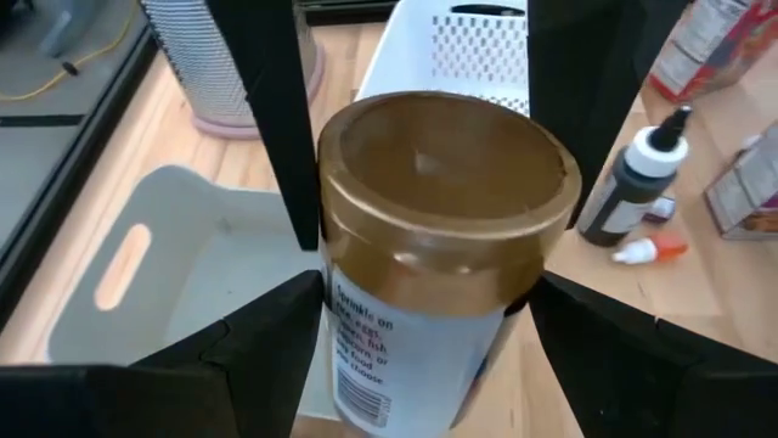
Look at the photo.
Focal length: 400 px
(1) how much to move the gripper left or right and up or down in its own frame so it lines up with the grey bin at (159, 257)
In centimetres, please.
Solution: left 17.4 centimetres, down 6.1 centimetres
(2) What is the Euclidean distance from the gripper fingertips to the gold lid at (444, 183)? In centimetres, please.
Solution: 3.2 centimetres
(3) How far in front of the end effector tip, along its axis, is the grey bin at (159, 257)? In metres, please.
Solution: 0.153 metres
